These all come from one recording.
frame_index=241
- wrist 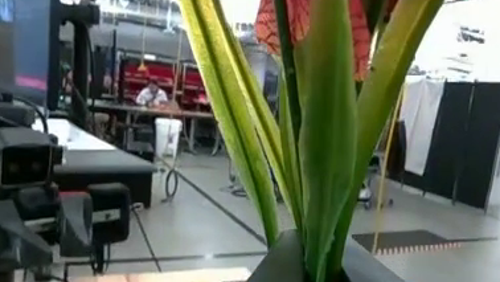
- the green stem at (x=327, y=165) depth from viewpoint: 8 cm
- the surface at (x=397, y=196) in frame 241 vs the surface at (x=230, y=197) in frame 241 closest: The surface at (x=230, y=197) in frame 241
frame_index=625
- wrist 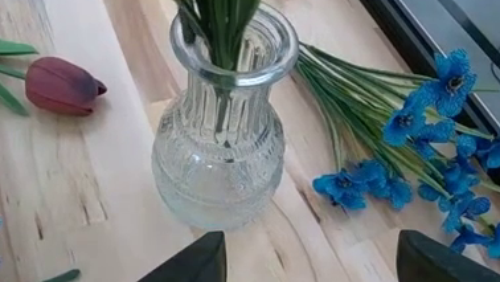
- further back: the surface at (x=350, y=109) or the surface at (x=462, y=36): The surface at (x=462, y=36)
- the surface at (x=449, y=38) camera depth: 181 cm
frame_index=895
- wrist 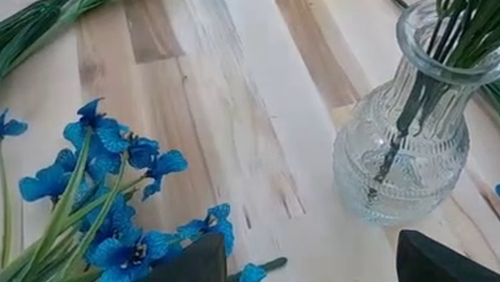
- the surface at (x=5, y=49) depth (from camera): 34 cm
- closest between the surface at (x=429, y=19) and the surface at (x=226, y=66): The surface at (x=429, y=19)
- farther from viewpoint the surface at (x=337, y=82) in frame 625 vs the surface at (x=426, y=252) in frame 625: The surface at (x=337, y=82) in frame 625
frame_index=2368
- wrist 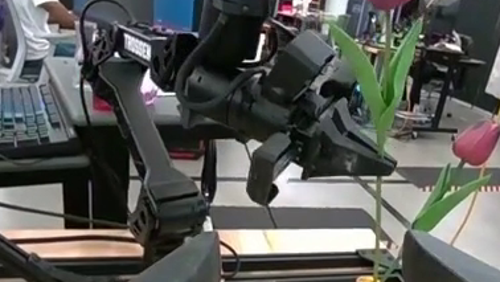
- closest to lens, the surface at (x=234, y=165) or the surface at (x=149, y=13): The surface at (x=149, y=13)
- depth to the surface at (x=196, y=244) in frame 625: 9 cm
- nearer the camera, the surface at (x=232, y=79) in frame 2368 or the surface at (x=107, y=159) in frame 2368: The surface at (x=232, y=79) in frame 2368
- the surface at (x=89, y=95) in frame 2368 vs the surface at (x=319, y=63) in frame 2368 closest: The surface at (x=319, y=63) in frame 2368
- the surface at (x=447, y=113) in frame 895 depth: 20 cm
